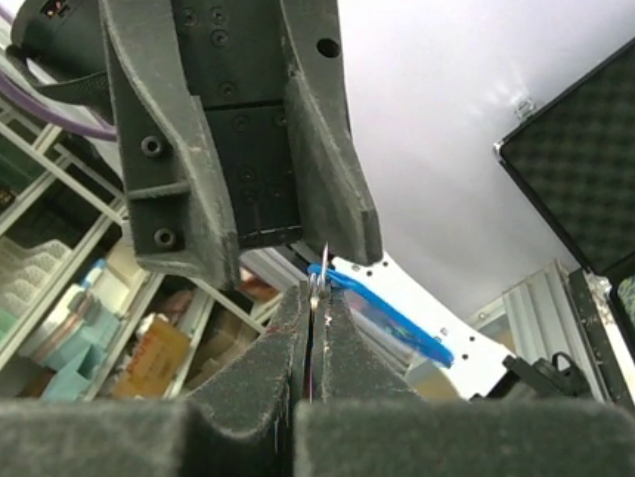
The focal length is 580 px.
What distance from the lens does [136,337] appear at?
244.2 cm

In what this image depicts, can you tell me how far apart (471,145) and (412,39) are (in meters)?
0.16

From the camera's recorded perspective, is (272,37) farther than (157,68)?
Yes

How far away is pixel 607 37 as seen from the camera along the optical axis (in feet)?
2.07

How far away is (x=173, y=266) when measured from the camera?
172 millimetres

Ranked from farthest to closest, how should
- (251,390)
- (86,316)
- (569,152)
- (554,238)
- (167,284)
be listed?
(167,284) > (86,316) > (554,238) > (569,152) > (251,390)

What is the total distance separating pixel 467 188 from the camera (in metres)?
0.77

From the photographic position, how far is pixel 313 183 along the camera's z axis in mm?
179

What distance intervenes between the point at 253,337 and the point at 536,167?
2311mm

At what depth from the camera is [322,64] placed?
0.18 meters

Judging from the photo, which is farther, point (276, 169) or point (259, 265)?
point (259, 265)

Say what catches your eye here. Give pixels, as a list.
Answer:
- blue-headed key (380, 310)
- thin silvery keyring (322, 287)

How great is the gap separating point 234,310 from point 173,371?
45.2 cm

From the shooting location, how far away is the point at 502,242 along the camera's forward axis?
80.9 centimetres

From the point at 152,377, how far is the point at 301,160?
2306 millimetres

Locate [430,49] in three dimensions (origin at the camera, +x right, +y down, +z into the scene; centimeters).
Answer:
(13.2, -22.1, 66.7)

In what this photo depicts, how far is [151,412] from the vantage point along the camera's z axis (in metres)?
0.04

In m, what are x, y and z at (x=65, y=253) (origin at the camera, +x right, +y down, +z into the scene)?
(-1.054, 0.061, 2.469)
